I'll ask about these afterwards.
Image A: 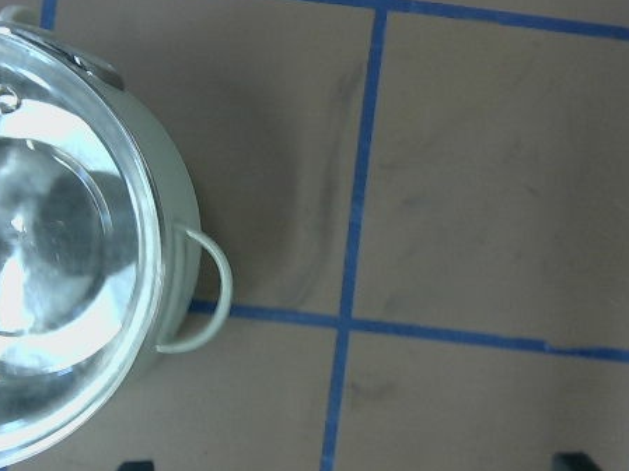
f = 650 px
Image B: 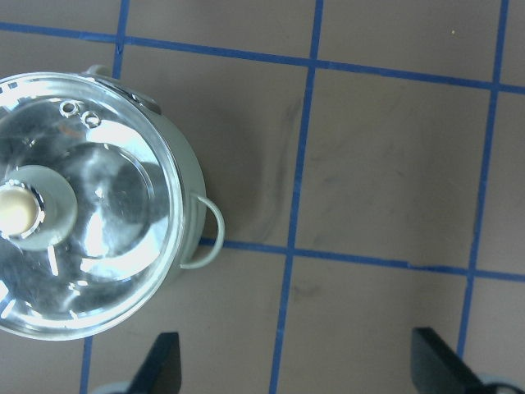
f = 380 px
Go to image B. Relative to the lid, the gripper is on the right.
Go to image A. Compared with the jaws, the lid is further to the left in the image.
